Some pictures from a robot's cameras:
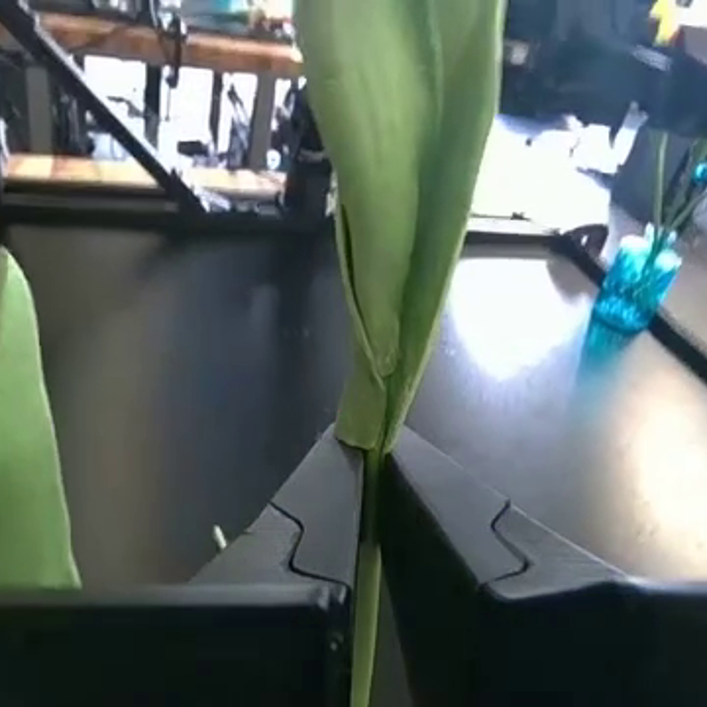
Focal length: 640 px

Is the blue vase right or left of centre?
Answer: right
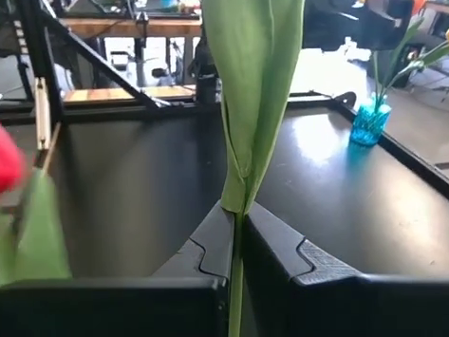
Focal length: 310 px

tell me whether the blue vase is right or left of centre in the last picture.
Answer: right
